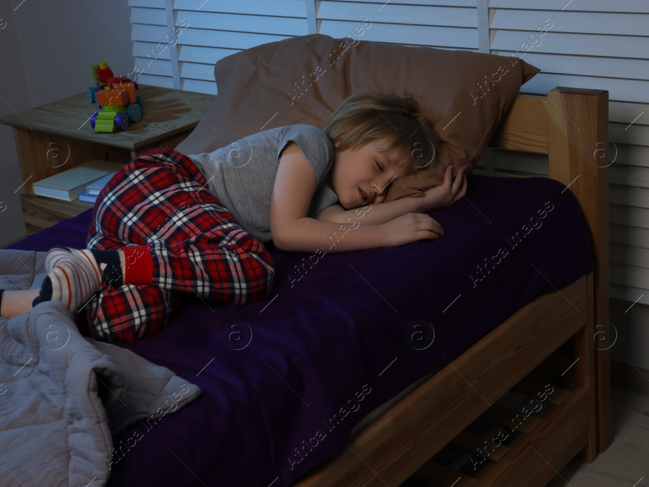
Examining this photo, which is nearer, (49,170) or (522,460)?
(522,460)

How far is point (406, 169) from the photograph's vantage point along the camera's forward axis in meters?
1.33

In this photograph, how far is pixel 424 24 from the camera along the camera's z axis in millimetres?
1724

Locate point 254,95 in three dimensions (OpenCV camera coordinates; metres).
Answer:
(-0.17, -0.36, 1.61)

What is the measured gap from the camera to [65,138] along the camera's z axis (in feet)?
6.73

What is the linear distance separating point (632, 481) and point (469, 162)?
0.79m

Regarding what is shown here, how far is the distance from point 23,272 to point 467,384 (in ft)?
2.64

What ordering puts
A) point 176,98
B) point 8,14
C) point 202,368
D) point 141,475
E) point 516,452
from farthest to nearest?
point 8,14
point 176,98
point 516,452
point 202,368
point 141,475

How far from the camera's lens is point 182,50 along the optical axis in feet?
7.46

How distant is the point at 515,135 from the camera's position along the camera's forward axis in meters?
1.47

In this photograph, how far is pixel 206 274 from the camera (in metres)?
1.05

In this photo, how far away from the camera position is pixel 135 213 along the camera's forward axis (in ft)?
3.89

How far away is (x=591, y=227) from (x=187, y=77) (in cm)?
147

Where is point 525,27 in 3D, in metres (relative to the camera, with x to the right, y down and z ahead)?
(0.47, -0.51, 1.56)

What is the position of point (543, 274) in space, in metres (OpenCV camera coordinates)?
(0.42, 0.06, 1.28)

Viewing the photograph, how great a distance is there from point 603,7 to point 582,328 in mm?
703

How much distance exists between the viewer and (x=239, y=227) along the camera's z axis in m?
1.15

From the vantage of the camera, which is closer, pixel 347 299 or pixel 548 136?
pixel 347 299

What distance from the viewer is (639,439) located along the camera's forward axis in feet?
5.21

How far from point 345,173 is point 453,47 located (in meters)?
0.57

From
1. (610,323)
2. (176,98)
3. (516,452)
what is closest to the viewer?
(516,452)

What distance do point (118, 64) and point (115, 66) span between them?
18 mm

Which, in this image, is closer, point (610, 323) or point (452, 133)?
point (452, 133)
